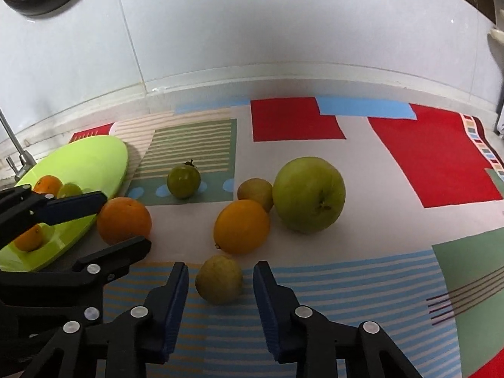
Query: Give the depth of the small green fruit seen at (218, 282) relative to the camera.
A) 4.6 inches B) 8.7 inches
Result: A
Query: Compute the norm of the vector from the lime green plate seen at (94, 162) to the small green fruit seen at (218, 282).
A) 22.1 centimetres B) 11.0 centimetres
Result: A
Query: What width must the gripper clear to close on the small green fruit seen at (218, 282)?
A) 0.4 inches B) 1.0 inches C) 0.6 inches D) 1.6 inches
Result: B
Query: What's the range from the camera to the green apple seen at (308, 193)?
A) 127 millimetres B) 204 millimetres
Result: A
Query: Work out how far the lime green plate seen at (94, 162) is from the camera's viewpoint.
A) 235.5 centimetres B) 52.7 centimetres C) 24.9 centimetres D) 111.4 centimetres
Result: C
